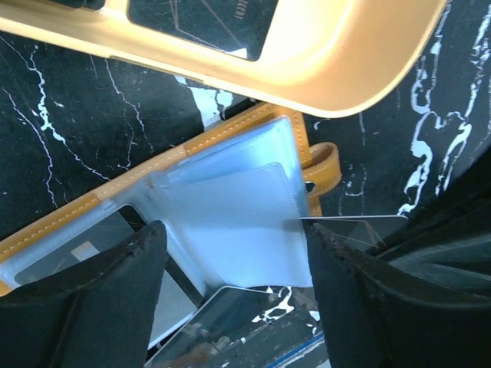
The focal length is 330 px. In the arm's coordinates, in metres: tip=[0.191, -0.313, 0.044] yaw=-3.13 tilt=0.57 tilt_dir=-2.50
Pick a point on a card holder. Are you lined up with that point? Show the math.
Card holder: at (229, 207)
Spot straight below the gripper: (224, 212)
Offset right in the picture ≈ 0.003 m
Offset up in the picture ≈ 0.003 m
Picture right, in the arm's axes = (cos(yaw), sin(yaw)) = (cos(-3.13), sin(-3.13)) = (-1.000, -0.012)
Picture up, in the arm's axes = (-sin(yaw), cos(yaw)) = (0.012, -1.000)
Move = offset right × picture right + offset up × picture up = 0.003 × (-1.000, -0.012) + 0.003 × (0.012, -1.000) = (-0.003, -0.003) m
New position = tip + move = (0.191, -0.313) + (-0.003, -0.003) = (0.188, -0.316) m
Distance to move = √((-0.003)² + (-0.003)²) = 0.004 m
Lined up (within 0.02 m)? 0.004 < 0.02, so yes
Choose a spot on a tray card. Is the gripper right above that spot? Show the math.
Tray card: at (205, 23)
Spot straight below the gripper: (224, 212)
Offset right in the picture ≈ -0.002 m
Offset up in the picture ≈ 0.082 m
Picture right, in the arm's axes = (cos(yaw), sin(yaw)) = (cos(-3.13), sin(-3.13)) = (-1.000, -0.012)
Picture up, in the arm's axes = (-sin(yaw), cos(yaw)) = (0.012, -1.000)
Move = offset right × picture right + offset up × picture up = -0.002 × (-1.000, -0.012) + 0.082 × (0.012, -1.000) = (0.003, -0.082) m
New position = tip + move = (0.191, -0.313) + (0.003, -0.082) = (0.194, -0.395) m
Distance to move = √(0.003² + (-0.082)²) = 0.082 m
Lined up (within 0.02 m)? 0.082 ≥ 0.02, so no
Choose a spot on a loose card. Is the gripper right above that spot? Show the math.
Loose card: at (252, 322)
Spot straight below the gripper: (224, 212)
Offset right in the picture ≈ 0.029 m
Offset up in the picture ≈ -0.122 m
Picture right, in the arm's axes = (cos(yaw), sin(yaw)) = (cos(-3.13), sin(-3.13)) = (-1.000, -0.012)
Picture up, in the arm's axes = (-sin(yaw), cos(yaw)) = (0.012, -1.000)
Move = offset right × picture right + offset up × picture up = 0.029 × (-1.000, -0.012) + (-0.122) × (0.012, -1.000) = (-0.030, 0.122) m
New position = tip + move = (0.191, -0.313) + (-0.030, 0.122) = (0.161, -0.191) m
Distance to move = √((-0.030)² + 0.122²) = 0.126 m
Lined up (within 0.02 m)? 0.126 ≥ 0.02, so no
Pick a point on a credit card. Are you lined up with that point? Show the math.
Credit card: at (351, 228)
Spot straight below the gripper: (224, 212)
Offset right in the picture ≈ 0.047 m
Offset up in the picture ≈ -0.001 m
Picture right, in the arm's axes = (cos(yaw), sin(yaw)) = (cos(-3.13), sin(-3.13)) = (-1.000, -0.012)
Picture up, in the arm's axes = (-sin(yaw), cos(yaw)) = (0.012, -1.000)
Move = offset right × picture right + offset up × picture up = 0.047 × (-1.000, -0.012) + (-0.001) × (0.012, -1.000) = (-0.047, 0.000) m
New position = tip + move = (0.191, -0.313) + (-0.047, 0.000) = (0.144, -0.313) m
Distance to move = √((-0.047)² + 0.000²) = 0.047 m
Lined up (within 0.02 m)? 0.047 ≥ 0.02, so no
